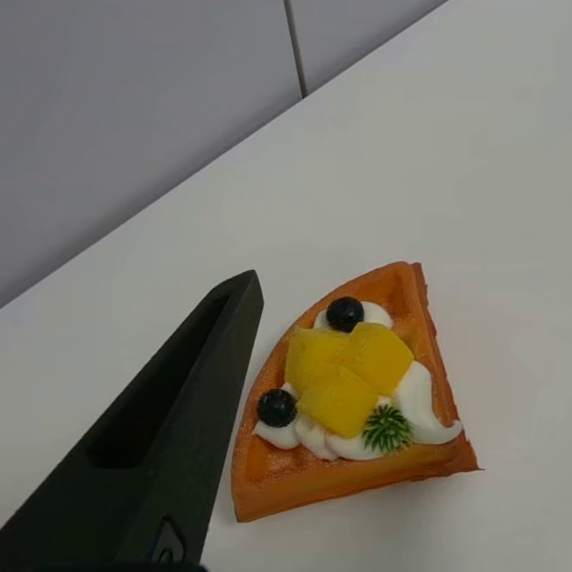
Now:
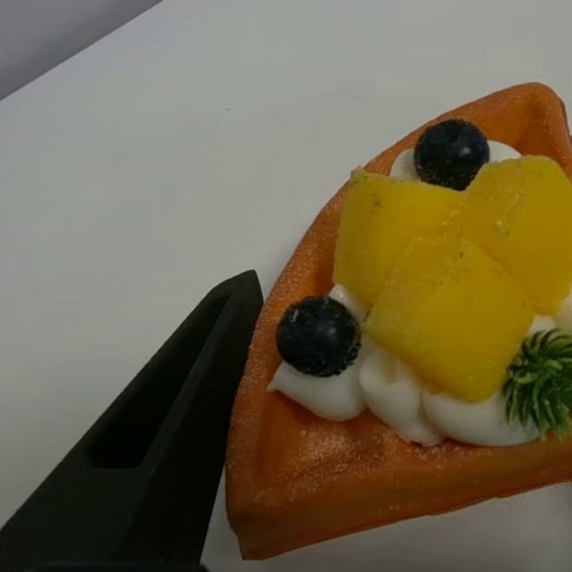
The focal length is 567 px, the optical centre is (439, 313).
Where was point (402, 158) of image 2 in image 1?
[320, 315]
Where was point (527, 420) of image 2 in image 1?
[375, 447]
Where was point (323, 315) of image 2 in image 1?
[278, 399]
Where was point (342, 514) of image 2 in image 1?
[288, 496]
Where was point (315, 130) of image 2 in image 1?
[282, 268]
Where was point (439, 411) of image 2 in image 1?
[333, 443]
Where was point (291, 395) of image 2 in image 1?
[263, 437]
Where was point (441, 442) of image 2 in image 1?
[336, 459]
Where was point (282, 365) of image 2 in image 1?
[259, 422]
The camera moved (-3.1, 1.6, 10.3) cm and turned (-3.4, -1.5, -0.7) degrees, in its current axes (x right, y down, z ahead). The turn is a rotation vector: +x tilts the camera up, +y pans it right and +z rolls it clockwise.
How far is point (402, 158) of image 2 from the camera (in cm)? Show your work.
Match in image 1: (320, 315)
Lens distortion: small
Without the rotation = (320, 315) rotated by (3.4, 1.5, 0.7) degrees = (335, 280)
Disparity in y = 280 - 158 = 122 px
Pixels from centre = 280 - 313 = -33 px
Depth = (focal length * move down - pixels from centre * move ahead) / disparity = (567 * 1.6 - (-33) * 10.3) / 122 = (907.2 - (-339.9)) / 122 = 1247.1 / 122 = 10.2 cm
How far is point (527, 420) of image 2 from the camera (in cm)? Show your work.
Match in image 1: (375, 447)
Lens distortion: small
Without the rotation = (375, 447) rotated by (3.4, 1.5, 0.7) degrees = (389, 411)
Disparity in x = 389 - 527 = -138 px
Pixels from centre = 389 - 439 = -50 px
Depth = (focal length * move right - pixels from centre * move ahead) / disparity = (567 * (-3.1) - (-50) * 10.3) / (-138) = (-1757.7 - (-515)) / (-138) = -1242.7 / (-138) = 9.0 cm
